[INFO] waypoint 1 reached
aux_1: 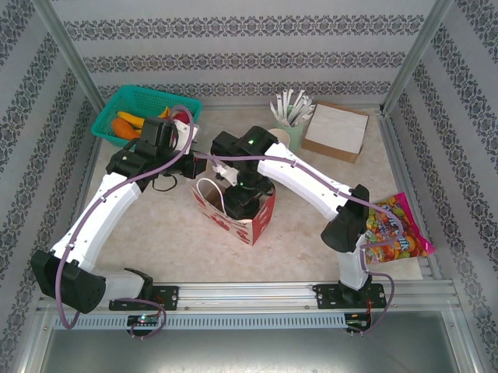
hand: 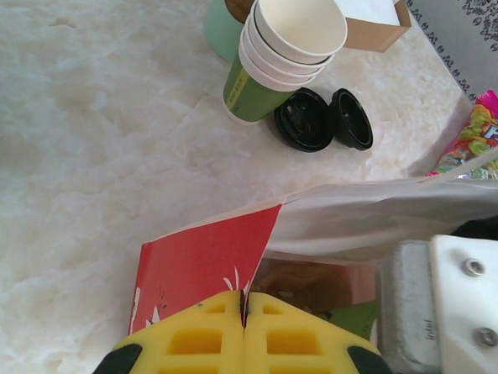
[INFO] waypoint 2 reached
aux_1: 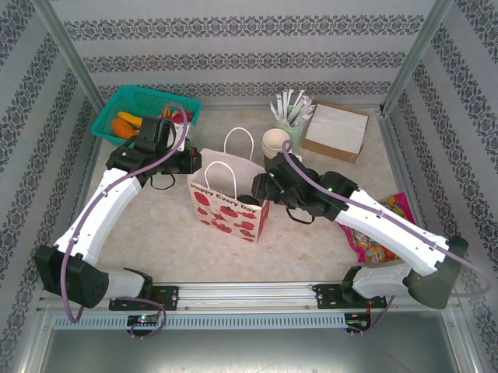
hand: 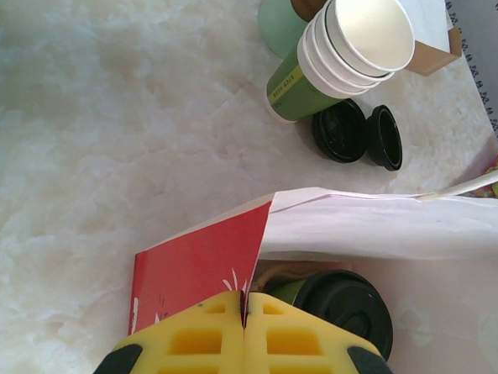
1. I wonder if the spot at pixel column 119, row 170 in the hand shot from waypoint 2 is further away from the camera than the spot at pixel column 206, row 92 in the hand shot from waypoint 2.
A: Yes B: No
B: No
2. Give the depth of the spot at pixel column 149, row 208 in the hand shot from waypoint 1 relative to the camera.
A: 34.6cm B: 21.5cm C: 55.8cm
A: 34.6cm
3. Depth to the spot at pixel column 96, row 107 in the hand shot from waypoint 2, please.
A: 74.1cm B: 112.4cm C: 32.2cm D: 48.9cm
C: 32.2cm
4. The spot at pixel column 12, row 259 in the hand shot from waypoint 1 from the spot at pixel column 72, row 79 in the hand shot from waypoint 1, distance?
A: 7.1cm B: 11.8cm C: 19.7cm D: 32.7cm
C: 19.7cm
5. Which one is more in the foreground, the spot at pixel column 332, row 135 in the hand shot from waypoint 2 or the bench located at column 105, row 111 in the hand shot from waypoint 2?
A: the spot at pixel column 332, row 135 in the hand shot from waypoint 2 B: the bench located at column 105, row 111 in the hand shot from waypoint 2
B: the bench located at column 105, row 111 in the hand shot from waypoint 2
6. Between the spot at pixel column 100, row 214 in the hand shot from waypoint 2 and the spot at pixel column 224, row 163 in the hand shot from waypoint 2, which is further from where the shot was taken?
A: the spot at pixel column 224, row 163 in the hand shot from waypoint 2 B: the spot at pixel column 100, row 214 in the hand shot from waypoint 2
A: the spot at pixel column 224, row 163 in the hand shot from waypoint 2
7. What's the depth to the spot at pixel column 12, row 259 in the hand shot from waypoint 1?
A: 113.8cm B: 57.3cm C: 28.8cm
C: 28.8cm
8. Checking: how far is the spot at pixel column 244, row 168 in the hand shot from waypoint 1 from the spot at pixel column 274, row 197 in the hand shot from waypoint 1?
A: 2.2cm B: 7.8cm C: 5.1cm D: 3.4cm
C: 5.1cm
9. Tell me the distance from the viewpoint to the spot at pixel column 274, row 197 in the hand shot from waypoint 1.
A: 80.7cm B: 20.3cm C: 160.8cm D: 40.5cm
D: 40.5cm
